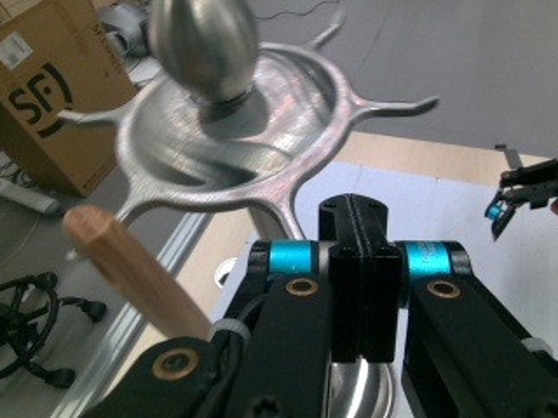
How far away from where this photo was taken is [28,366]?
1098 millimetres

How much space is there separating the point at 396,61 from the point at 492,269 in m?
1.65

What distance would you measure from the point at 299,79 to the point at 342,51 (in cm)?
207.2

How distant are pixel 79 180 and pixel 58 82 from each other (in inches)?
15.20

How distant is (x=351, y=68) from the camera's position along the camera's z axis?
1896mm

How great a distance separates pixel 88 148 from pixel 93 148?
0.03 meters

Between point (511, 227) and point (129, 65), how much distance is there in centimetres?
224.8

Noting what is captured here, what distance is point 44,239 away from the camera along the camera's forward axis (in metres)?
1.55

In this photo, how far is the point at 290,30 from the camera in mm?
2249

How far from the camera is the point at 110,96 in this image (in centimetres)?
166.7

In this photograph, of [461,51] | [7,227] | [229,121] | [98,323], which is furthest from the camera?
[461,51]

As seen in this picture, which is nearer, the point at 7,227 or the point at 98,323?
the point at 98,323

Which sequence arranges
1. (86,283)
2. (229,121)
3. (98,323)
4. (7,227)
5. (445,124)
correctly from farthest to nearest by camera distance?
1. (7,227)
2. (445,124)
3. (86,283)
4. (98,323)
5. (229,121)

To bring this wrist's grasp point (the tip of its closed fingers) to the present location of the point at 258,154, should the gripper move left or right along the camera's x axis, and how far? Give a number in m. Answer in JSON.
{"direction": "left", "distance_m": 0.026}

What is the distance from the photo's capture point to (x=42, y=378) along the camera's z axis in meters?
1.12

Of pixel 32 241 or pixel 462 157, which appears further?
pixel 32 241

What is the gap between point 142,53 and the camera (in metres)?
2.26

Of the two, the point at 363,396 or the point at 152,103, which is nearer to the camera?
the point at 152,103

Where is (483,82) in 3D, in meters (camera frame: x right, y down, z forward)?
(0.942, -0.582, 1.656)

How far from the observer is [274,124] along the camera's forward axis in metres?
0.13

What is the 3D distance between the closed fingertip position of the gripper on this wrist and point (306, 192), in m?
0.51

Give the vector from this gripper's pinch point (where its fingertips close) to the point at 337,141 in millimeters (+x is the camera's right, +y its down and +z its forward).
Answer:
(-1, -29, 7)

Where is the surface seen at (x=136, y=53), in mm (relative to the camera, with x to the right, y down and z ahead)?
(-810, -898, 2250)

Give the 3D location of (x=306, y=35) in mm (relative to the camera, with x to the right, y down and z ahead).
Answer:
(161, -1004, 2181)

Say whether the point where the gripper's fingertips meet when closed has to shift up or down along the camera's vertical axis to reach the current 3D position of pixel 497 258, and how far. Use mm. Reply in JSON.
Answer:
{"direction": "down", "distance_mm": 60}

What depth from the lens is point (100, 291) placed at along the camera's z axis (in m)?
1.34

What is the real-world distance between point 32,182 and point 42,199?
0.710ft
